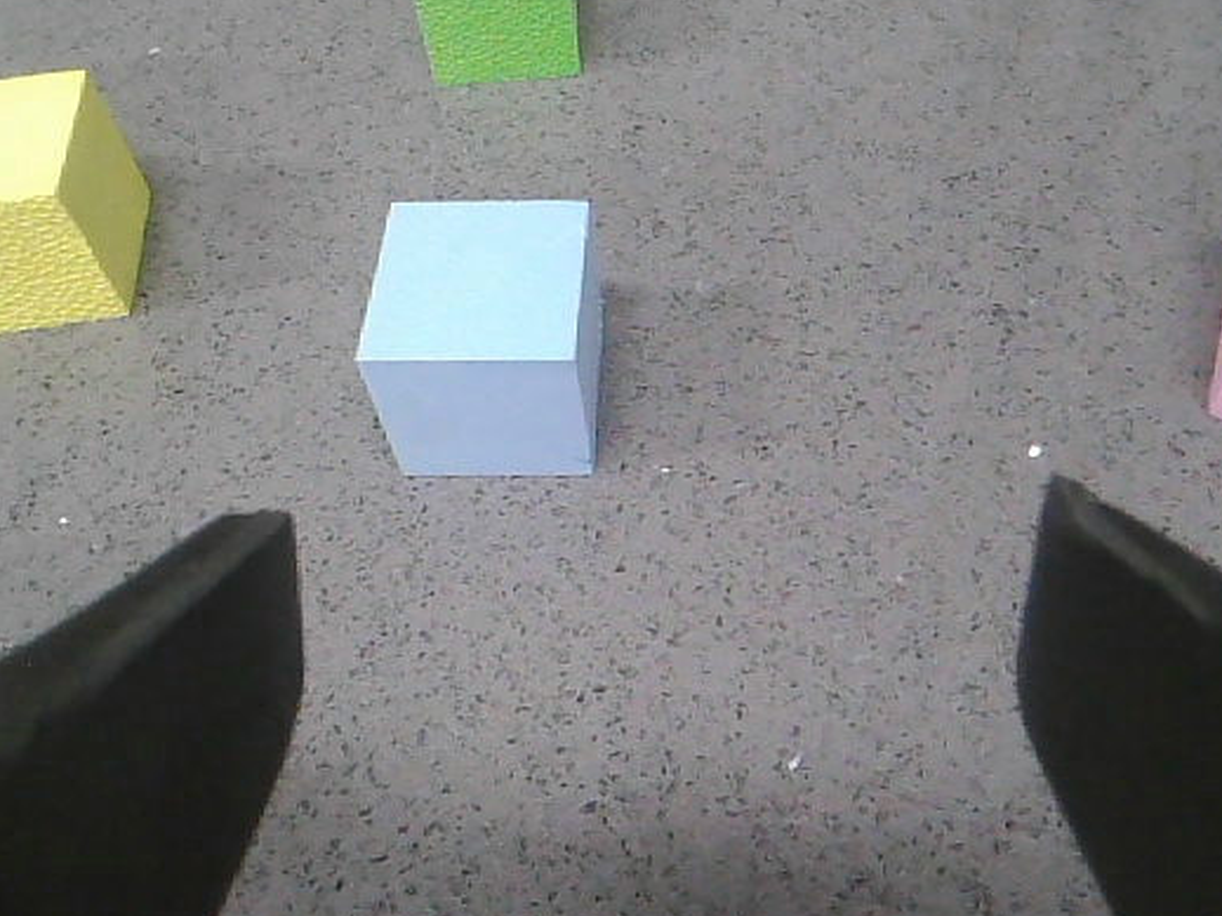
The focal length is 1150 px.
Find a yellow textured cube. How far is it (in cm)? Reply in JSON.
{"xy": [24, 187], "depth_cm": 36.2}
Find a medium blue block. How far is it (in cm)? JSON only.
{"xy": [479, 354], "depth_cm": 31.2}
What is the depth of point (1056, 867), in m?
0.280
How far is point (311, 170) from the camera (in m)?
0.450
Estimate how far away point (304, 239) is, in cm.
42.7
